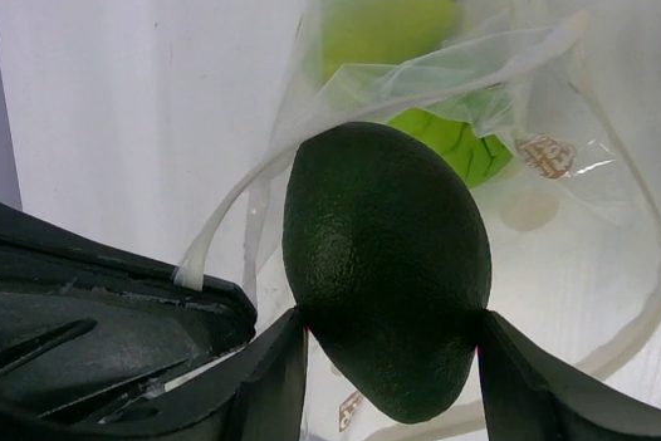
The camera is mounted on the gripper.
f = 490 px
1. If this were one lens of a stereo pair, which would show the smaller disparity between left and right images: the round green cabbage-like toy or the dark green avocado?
the round green cabbage-like toy
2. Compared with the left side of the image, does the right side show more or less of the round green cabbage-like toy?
more
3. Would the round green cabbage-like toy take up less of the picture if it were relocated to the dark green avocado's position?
no
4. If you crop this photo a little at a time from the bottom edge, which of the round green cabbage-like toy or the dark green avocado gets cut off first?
the dark green avocado
